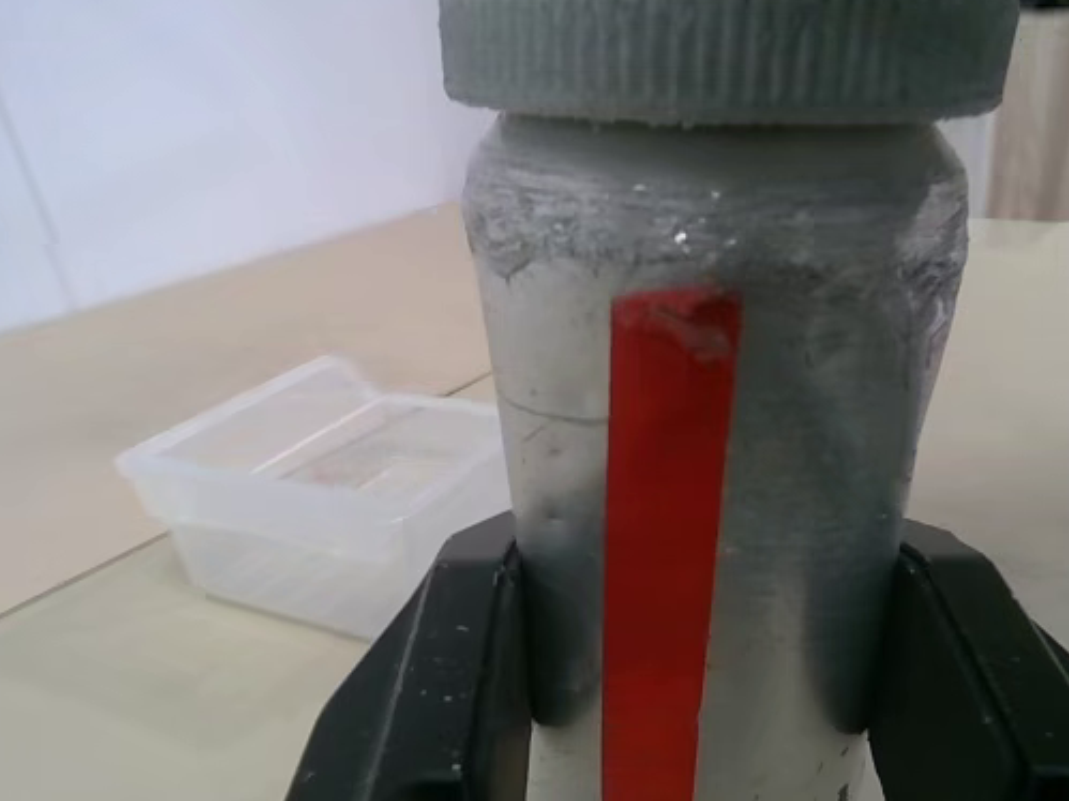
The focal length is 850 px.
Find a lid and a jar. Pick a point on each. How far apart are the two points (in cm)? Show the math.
Lid: at (727, 46), depth ≈ 5.5 cm
Jar: at (705, 592), depth ≈ 6.9 cm
Difference in the image plane ≈ 3.8 cm
Depth difference = 6.9 − 5.5 = 1.4 cm
Total distance = √(difference in the image plane² + depth difference²) = √(3.8² + 1.4²) = 4.0 cm
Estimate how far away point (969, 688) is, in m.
0.068
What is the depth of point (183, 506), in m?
0.231
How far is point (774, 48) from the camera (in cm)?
5.5
